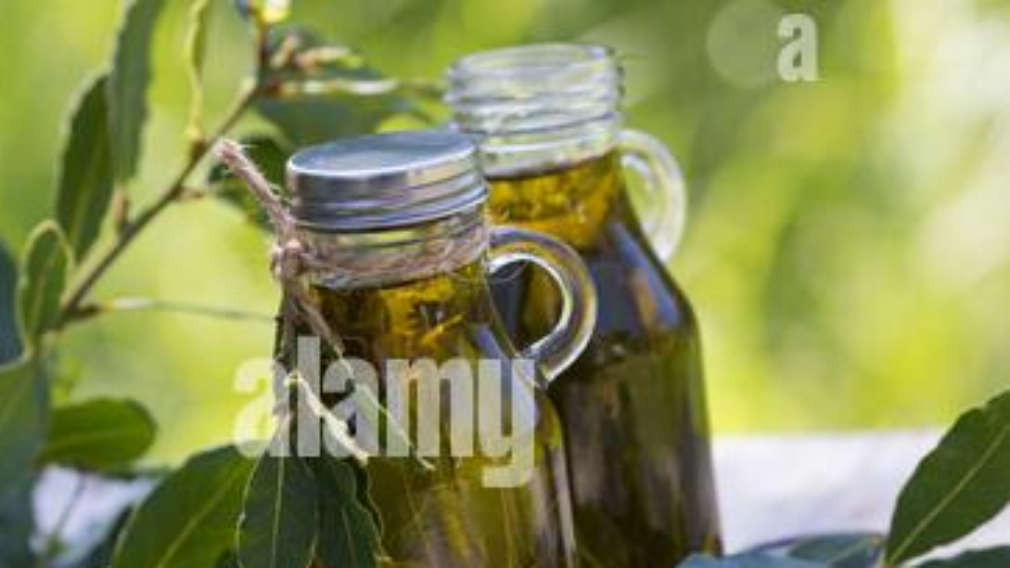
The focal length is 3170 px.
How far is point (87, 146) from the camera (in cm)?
82.2
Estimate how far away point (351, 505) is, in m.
0.649
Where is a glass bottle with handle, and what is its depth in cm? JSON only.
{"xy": [449, 477], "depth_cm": 66.8}
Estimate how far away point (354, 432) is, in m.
0.659
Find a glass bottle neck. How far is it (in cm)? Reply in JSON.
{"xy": [396, 251], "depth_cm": 66.0}
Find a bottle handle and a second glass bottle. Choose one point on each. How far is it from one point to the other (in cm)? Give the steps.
Bottle handle: pixel (566, 285), depth ≈ 69.9 cm
Second glass bottle: pixel (635, 318), depth ≈ 74.6 cm
Offset in the image plane ≈ 2.0 cm
Depth offset = 74.6 − 69.9 = 4.7 cm
Total distance = √(offset in the image plane² + depth offset²) = √(2.0² + 4.7²) = 5.1 cm
